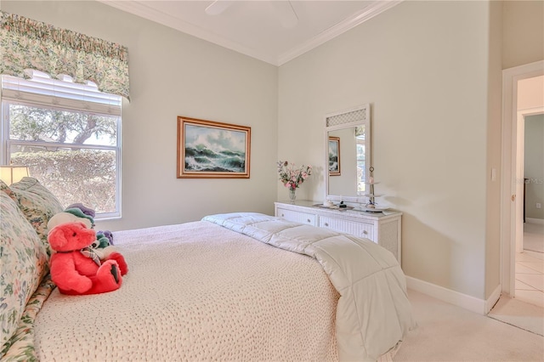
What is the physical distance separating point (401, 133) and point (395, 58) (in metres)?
0.84

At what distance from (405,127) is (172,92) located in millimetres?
2736

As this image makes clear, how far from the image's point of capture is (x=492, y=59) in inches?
83.4

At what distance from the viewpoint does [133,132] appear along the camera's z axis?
2723 millimetres

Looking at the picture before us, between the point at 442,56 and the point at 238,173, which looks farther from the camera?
the point at 238,173

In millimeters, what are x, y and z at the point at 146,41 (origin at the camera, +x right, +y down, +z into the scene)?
(-1460, -1629, 2803)

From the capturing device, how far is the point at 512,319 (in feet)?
6.46

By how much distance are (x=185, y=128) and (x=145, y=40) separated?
1.07 meters

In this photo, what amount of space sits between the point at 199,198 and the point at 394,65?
283 centimetres

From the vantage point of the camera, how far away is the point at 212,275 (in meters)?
1.06

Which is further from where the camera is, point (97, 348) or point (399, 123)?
point (399, 123)

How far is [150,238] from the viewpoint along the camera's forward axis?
167 centimetres

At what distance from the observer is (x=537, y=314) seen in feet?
6.69

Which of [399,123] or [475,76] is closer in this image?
[475,76]

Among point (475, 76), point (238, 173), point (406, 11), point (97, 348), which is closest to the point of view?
point (97, 348)

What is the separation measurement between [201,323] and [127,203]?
2.33 m

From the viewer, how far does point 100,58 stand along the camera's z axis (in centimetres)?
244

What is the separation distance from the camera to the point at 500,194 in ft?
7.74

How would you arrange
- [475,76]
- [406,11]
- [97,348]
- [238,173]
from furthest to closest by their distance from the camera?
[238,173] > [406,11] > [475,76] > [97,348]

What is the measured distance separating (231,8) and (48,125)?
7.45ft

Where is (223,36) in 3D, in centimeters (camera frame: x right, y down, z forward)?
(-67, -200, 335)

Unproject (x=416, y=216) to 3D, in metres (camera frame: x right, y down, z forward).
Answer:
(1.48, 0.36, 2.47)

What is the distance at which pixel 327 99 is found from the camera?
332 cm
